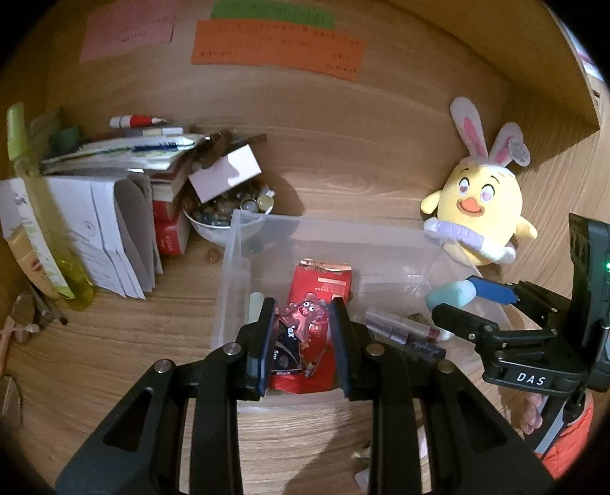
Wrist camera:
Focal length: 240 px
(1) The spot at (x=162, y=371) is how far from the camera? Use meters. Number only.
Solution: 0.062
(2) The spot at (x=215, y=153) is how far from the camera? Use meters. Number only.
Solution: 0.202
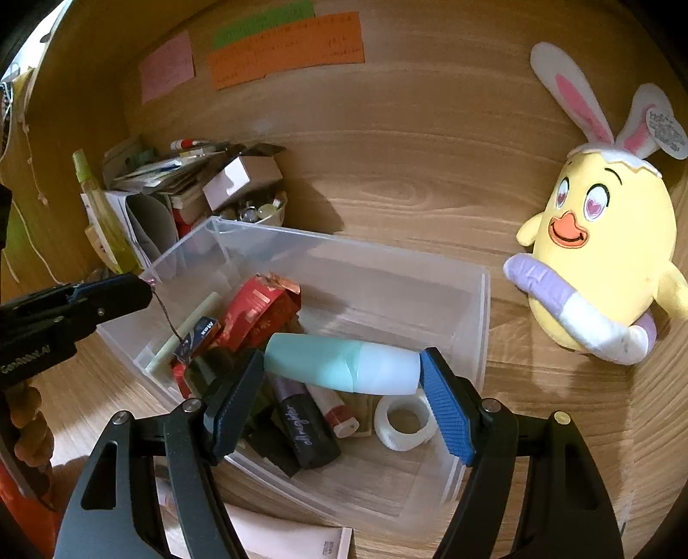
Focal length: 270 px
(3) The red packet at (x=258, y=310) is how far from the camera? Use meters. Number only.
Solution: 0.203
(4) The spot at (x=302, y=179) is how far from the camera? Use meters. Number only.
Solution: 0.317
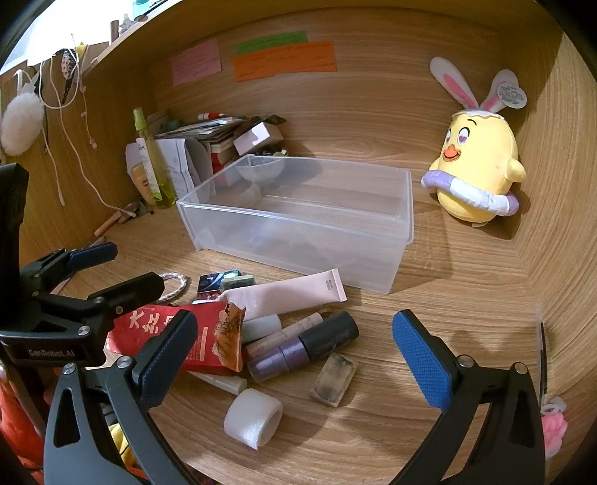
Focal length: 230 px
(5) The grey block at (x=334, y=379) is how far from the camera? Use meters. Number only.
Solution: 0.149
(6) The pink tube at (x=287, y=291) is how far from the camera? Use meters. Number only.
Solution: 0.208
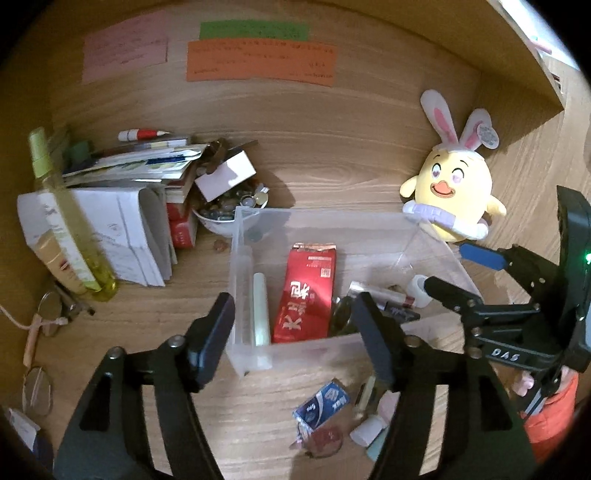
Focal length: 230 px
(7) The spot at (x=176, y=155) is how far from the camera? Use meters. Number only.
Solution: 0.204
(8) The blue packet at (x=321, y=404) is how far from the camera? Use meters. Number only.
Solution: 0.162
